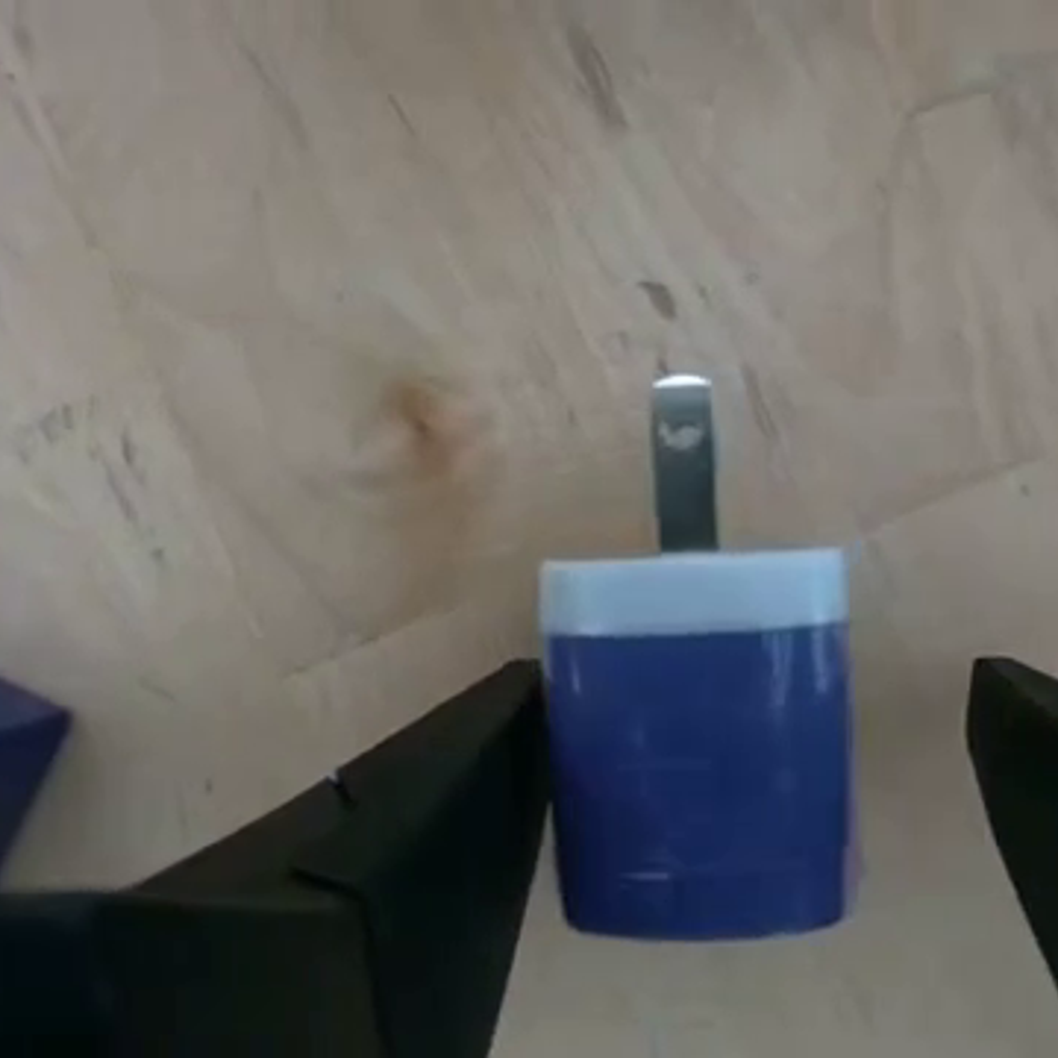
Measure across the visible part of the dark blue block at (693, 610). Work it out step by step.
Real size ≈ 5.9 cm
Edge pixels: (687, 380), (703, 938)
Apparent size = √((703 − 687)² + (938 − 380)²) = 558 px
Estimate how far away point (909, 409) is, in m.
0.112
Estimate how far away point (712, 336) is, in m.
0.110
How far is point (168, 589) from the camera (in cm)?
10.7
